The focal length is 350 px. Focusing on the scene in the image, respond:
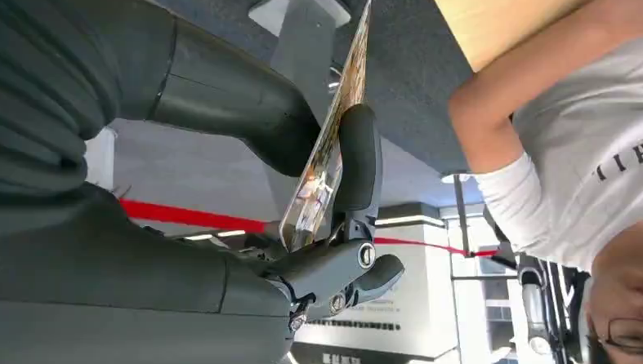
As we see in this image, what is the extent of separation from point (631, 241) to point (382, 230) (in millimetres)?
5295

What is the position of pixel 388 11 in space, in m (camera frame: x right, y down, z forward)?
(0.281, -0.716, 1.468)

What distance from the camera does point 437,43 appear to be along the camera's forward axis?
1675 mm

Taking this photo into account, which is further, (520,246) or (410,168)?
(410,168)

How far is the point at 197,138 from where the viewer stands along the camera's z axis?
282.2 centimetres

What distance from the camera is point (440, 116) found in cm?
249.6

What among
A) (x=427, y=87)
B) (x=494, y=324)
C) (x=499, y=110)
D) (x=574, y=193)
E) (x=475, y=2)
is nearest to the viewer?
(x=475, y=2)

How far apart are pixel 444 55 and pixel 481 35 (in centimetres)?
150.3

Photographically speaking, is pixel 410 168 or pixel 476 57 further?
pixel 410 168

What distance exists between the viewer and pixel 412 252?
553.6 centimetres

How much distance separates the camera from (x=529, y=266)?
1632 mm

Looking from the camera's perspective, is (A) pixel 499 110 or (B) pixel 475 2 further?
(A) pixel 499 110

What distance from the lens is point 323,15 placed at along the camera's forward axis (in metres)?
1.391

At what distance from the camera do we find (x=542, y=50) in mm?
403

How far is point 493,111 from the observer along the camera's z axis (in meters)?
0.488

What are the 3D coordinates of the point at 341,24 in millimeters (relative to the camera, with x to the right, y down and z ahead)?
(82, -659, 1471)

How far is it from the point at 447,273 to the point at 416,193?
5.329 feet

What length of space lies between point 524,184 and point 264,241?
2.494 ft

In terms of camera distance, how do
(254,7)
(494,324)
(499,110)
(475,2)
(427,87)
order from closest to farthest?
1. (475,2)
2. (499,110)
3. (254,7)
4. (427,87)
5. (494,324)

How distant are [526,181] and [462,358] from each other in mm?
5635

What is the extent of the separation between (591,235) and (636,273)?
8.6 centimetres

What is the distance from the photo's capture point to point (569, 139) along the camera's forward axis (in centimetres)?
64.9

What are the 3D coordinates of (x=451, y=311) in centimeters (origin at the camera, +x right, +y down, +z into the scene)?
(202.1, 201.5, 543.5)
